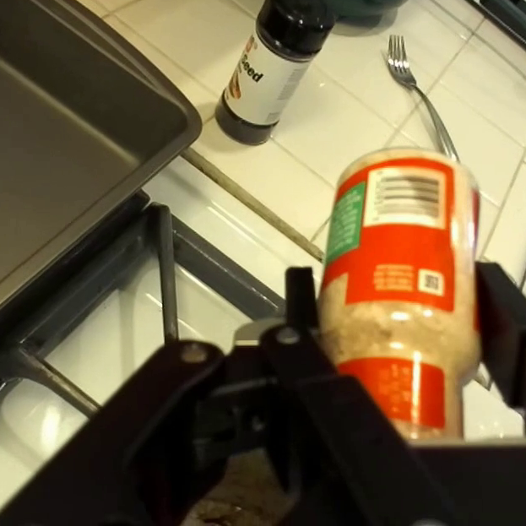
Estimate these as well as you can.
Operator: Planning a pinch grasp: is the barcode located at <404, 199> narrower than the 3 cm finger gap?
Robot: yes
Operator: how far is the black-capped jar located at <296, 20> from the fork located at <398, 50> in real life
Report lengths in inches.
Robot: 9.9 in
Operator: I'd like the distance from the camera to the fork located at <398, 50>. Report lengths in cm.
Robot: 59.3 cm
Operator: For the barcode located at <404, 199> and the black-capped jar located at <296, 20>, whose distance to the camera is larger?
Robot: the black-capped jar
